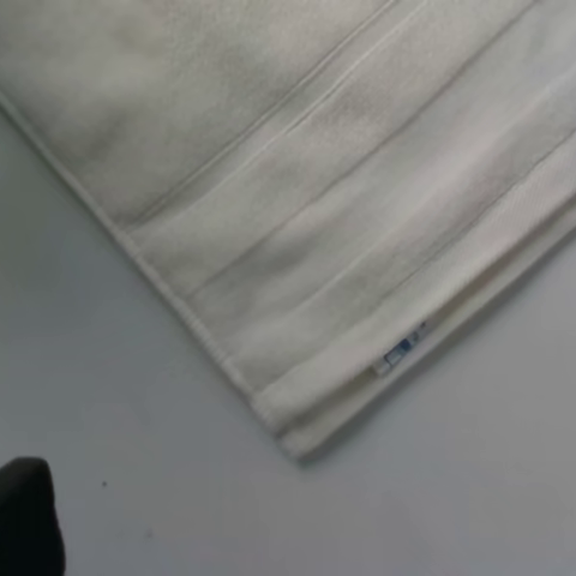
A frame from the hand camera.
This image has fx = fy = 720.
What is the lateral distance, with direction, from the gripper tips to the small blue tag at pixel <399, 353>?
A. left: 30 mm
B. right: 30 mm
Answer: B. right: 30 mm
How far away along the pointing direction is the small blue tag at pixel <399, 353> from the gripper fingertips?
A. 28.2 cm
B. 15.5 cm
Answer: B. 15.5 cm
